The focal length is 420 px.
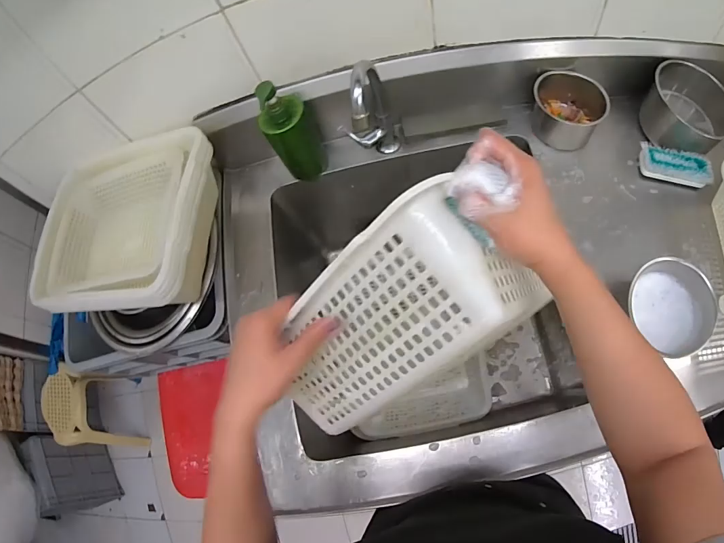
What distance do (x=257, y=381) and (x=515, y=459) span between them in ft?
1.43

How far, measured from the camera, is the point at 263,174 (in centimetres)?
82.6

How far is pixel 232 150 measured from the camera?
83.7 cm

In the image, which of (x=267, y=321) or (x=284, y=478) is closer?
(x=267, y=321)

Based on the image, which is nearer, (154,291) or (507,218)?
(507,218)

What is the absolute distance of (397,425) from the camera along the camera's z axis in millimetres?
891

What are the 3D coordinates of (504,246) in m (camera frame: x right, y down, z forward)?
(0.113, -0.021, 0.321)

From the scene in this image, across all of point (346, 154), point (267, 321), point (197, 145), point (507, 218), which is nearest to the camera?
point (507, 218)

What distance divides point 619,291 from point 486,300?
42.8cm

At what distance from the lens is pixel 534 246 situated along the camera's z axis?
31.5 cm

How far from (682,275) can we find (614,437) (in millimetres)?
390

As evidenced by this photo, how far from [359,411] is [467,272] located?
192 millimetres

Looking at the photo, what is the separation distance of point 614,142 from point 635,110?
141 millimetres

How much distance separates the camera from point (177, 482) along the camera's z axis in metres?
0.97

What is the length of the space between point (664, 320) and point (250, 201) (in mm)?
773

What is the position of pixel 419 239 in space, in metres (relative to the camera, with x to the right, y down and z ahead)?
(0.046, -0.026, 0.336)

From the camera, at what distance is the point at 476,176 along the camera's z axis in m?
0.32

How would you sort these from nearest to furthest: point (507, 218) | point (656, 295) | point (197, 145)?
point (507, 218) < point (656, 295) < point (197, 145)

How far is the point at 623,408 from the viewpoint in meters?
0.30

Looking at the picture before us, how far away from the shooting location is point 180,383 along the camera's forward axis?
1044 millimetres

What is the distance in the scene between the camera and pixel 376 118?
70.2 cm

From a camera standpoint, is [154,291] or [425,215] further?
[154,291]

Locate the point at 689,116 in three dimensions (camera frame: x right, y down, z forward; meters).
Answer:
(0.627, -0.333, 0.599)
